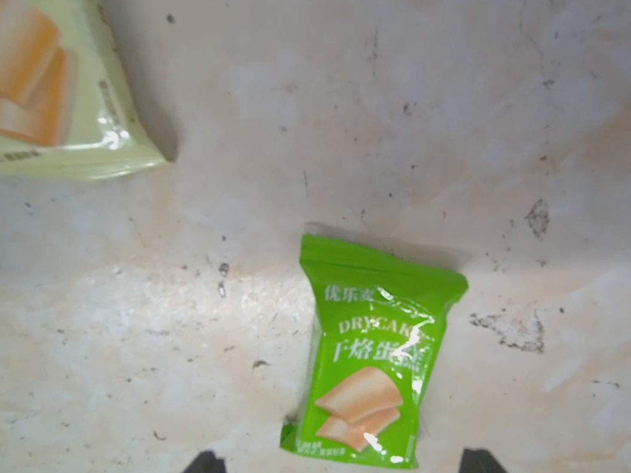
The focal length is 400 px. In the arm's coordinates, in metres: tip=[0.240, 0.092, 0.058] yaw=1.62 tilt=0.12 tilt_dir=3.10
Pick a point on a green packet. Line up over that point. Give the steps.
Green packet: at (382, 299)
Going straight down, the gripper lands at: (361, 358)
Offset right in the picture ≈ 0.006 m
Offset up in the picture ≈ 0.019 m
Picture right, in the arm's axes = (cos(yaw), sin(yaw)) = (cos(1.62), sin(1.62)) = (-0.049, 0.999)
Picture up, in the arm's axes = (-sin(yaw), cos(yaw)) = (-0.999, -0.049)
Move = offset right × picture right + offset up × picture up = 0.006 × (-0.049, 0.999) + 0.019 × (-0.999, -0.049) = (-0.019, 0.005) m
Goal = tip + move = (0.240, 0.092) + (-0.019, 0.005) = (0.221, 0.097) m
Distance to move = √((-0.019)² + 0.005²) = 0.01965 m
Lined up before the move (within 0.02 m)? 0.01965 < 0.02, so yes
